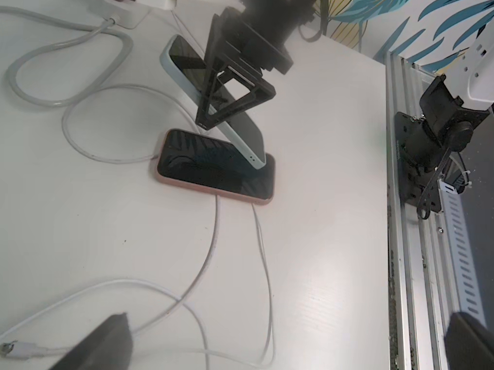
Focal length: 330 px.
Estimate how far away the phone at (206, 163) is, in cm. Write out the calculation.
True span ≈ 14.7 cm
Opposite edges: (160, 153), (273, 179)
Span in pixels = sqrt((273 - 160)^2 + (179 - 153)^2) = 116 px
Distance = focal length * true span / span in pixels = 330 * 14.7 / 116 = 41.8 cm
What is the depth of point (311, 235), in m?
0.42
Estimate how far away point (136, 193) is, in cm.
37.6
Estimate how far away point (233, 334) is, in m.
0.33
